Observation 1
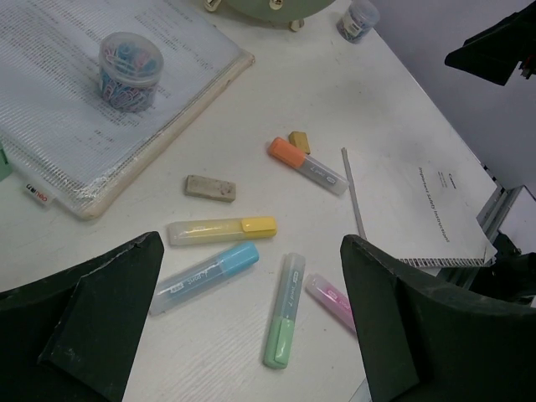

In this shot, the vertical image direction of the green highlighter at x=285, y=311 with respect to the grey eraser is down.
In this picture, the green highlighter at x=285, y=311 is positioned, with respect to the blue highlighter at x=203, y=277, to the right.
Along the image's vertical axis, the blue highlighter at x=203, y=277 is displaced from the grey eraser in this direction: down.
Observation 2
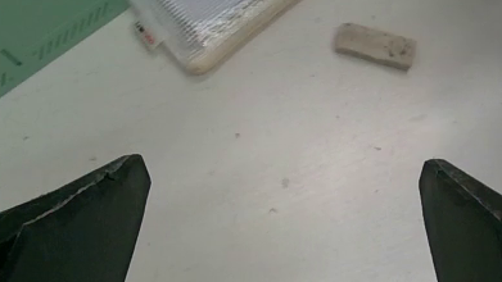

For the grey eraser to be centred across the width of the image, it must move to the left.
